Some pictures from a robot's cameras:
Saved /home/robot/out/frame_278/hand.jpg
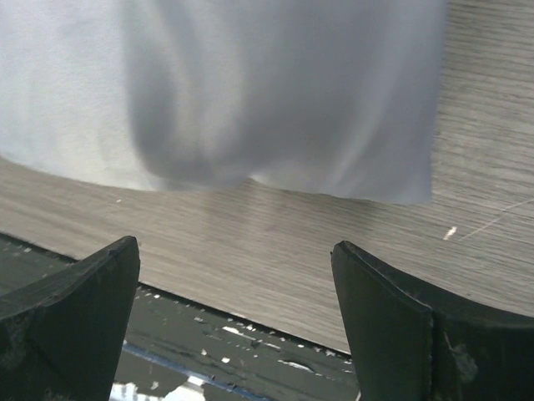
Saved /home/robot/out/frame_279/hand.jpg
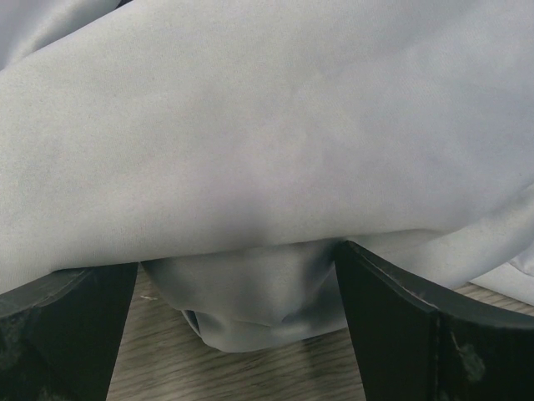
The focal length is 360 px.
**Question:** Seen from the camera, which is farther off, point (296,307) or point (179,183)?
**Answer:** point (296,307)

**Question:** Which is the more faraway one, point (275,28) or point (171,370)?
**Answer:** point (171,370)

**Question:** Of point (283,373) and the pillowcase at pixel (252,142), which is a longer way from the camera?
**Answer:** point (283,373)

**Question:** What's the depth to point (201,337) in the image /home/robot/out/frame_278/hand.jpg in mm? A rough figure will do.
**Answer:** roughly 253 mm

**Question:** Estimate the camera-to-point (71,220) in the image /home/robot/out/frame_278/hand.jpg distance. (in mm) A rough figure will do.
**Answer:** roughly 245 mm

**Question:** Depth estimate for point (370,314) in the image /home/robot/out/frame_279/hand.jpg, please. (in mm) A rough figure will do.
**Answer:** roughly 112 mm

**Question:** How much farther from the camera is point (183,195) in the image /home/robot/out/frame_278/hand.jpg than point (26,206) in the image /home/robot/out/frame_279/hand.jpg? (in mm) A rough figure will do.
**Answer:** 118 mm

